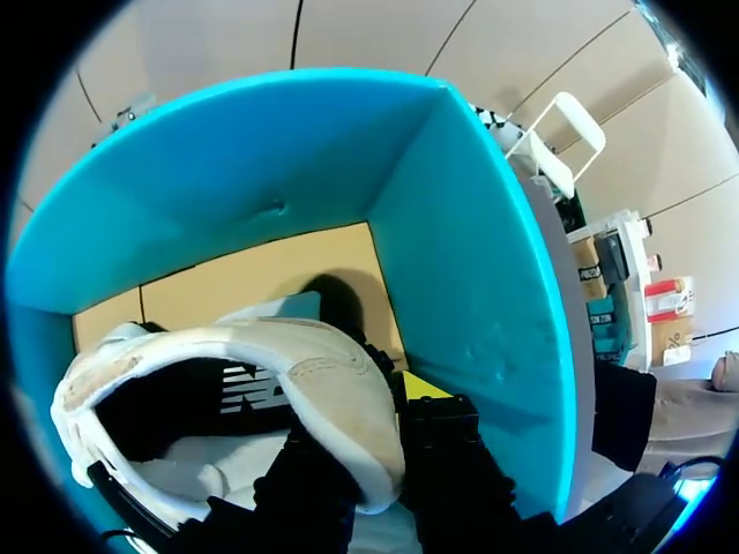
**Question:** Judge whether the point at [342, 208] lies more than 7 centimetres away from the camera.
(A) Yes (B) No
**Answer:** A

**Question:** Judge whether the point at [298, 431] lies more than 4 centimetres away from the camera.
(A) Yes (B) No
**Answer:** A

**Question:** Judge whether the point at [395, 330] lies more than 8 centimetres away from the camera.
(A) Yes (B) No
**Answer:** A

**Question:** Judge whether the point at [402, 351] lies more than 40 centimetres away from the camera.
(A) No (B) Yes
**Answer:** A

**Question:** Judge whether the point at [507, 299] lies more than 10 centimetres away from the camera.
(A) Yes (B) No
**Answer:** B

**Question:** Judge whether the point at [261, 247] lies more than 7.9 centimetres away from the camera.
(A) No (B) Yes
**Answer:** B

